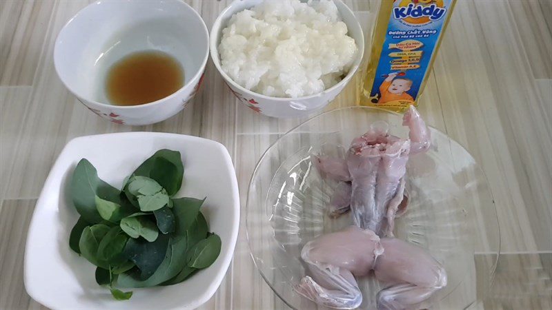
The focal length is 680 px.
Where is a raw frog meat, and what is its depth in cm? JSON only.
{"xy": [375, 174], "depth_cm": 54.6}
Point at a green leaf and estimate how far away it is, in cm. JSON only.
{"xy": [172, 251], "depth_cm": 51.1}
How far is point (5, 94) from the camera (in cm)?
65.7
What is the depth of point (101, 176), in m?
0.55
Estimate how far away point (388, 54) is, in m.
0.58
